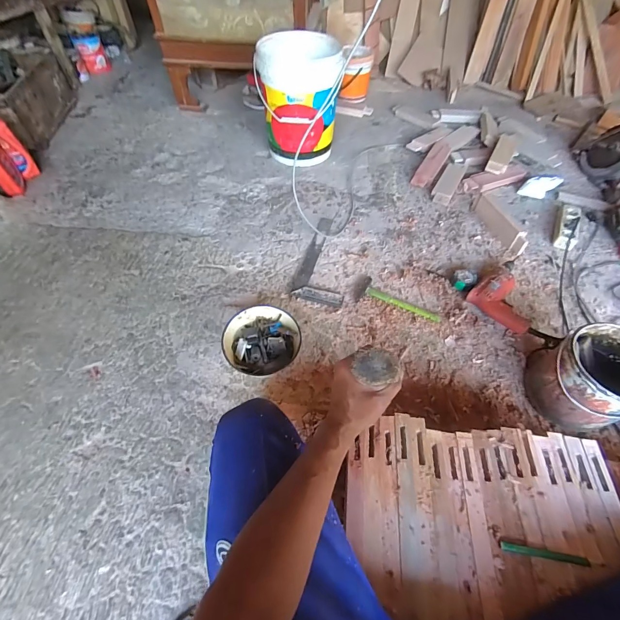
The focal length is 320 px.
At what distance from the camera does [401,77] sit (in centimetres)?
179.9

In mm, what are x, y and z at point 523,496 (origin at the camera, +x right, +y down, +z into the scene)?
(357, 312, 543)

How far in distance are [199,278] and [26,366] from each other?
0.470 meters

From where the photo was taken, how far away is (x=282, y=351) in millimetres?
800

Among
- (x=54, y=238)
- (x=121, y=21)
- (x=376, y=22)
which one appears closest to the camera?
(x=54, y=238)

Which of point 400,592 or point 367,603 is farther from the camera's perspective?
point 400,592

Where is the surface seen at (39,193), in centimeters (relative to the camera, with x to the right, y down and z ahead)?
(-102.7, -44.2, 123.0)

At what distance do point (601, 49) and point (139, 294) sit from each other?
94.57 inches

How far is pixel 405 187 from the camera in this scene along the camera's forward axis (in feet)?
4.099

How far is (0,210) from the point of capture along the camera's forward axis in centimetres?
114.1

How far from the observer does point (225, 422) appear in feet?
1.577

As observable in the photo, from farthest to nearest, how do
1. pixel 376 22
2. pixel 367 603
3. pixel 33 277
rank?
pixel 376 22, pixel 33 277, pixel 367 603

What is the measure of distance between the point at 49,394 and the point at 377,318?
0.834 metres

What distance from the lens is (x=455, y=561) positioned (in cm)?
49.2

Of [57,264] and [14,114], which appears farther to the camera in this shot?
[14,114]

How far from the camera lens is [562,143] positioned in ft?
4.642

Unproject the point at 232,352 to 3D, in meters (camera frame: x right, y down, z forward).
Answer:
(-0.186, 0.102, 0.774)

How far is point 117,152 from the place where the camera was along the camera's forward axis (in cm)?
139.2

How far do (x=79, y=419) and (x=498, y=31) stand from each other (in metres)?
2.405

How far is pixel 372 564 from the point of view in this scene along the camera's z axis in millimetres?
491

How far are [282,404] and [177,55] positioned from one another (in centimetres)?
161.6

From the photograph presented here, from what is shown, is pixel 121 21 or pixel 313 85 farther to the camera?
pixel 121 21

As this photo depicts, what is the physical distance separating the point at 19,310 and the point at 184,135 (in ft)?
3.364
